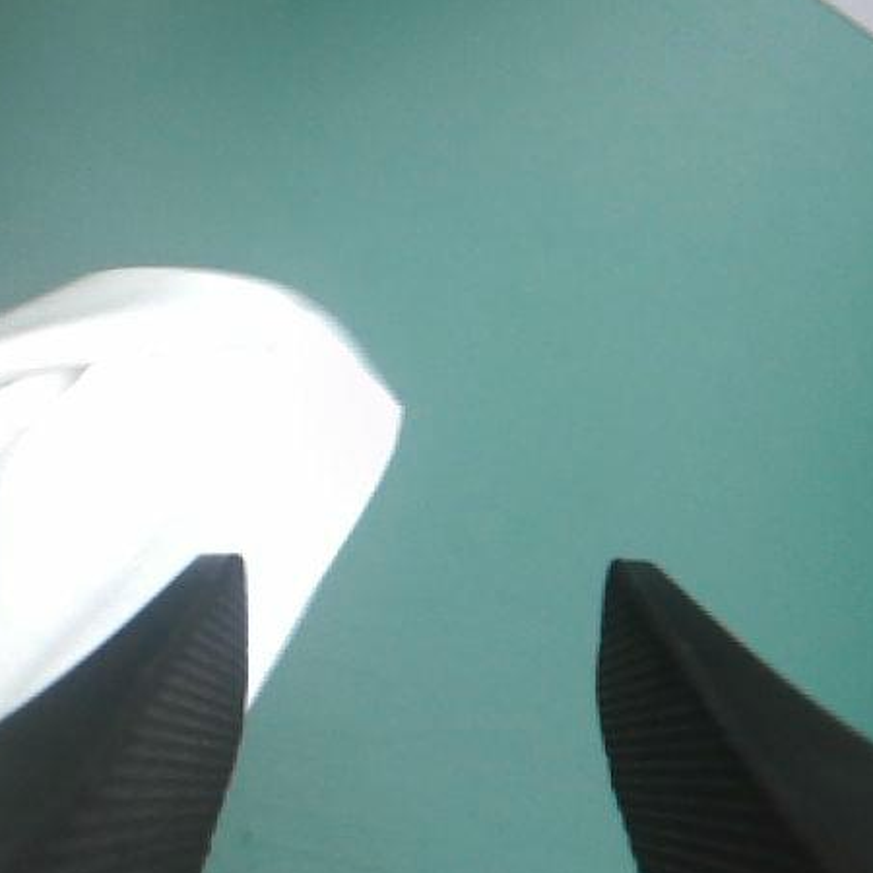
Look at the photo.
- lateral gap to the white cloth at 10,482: left by 10 centimetres
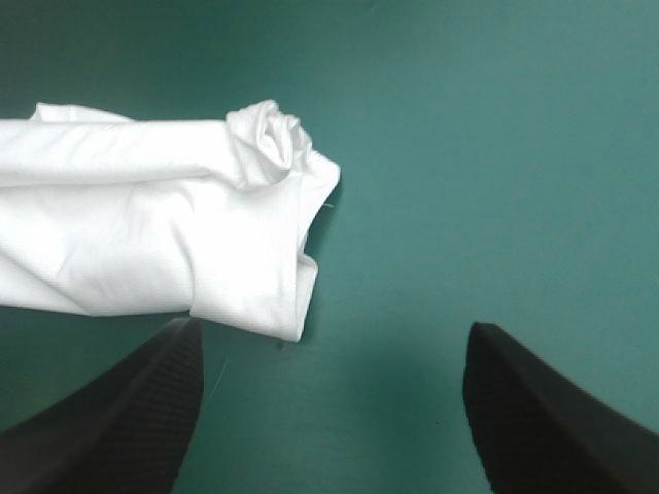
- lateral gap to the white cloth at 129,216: left by 12 centimetres
